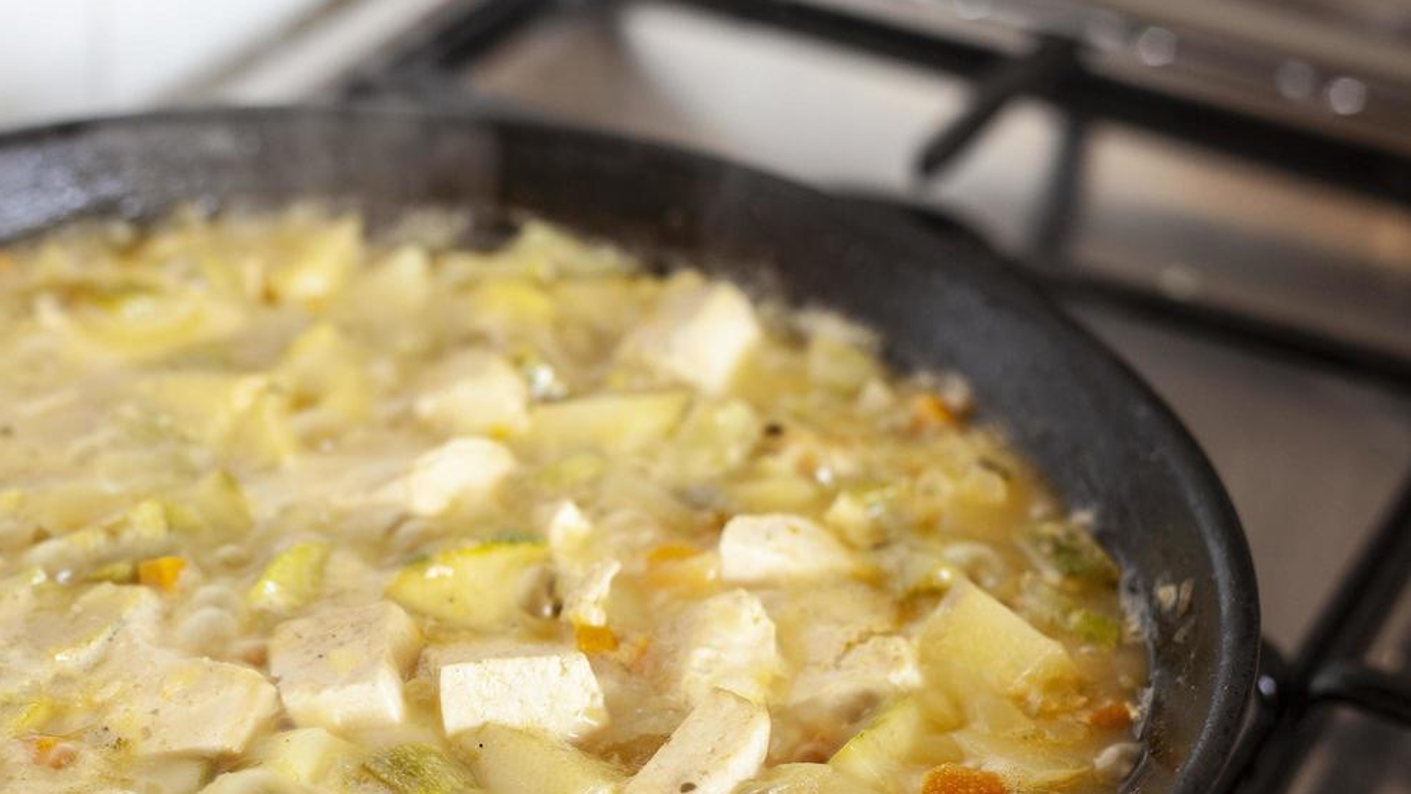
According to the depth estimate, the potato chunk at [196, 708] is 48.0cm from the camera.
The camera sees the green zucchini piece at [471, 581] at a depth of 51.2cm.
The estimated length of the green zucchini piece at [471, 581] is 2.6cm.
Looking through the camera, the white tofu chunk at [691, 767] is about 47.1cm away.
